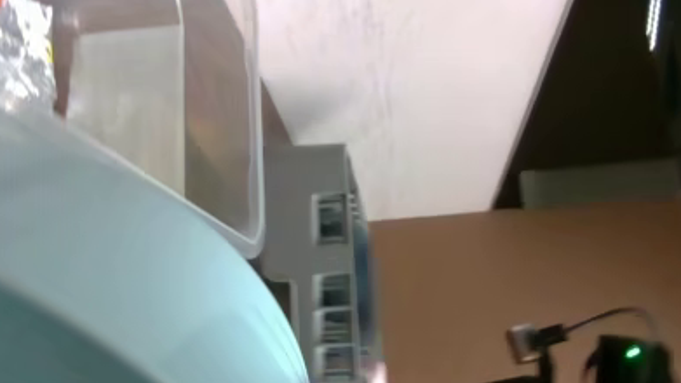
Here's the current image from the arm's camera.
1. Tell me how far into the scene the spot at 476,359 sits, measured from the camera.
approx. 1.16 m
2. how far is it the spot at 42,382 to the spot at 382,46
approx. 0.61 m
3. Where along the depth axis is the spot at 507,223, counting from the camera?
approx. 1.25 m
4. Estimate how far from the lens the spot at 431,202 is.
approx. 1.20 m
5. Estimate depth: the spot at 307,110.
approx. 0.81 m
6. Tell me how far into the scene the spot at 382,46 sits, measured from the camera.
approx. 0.68 m
7. So is the spot at 445,228 further from the camera than 2 m, would you say?
nope
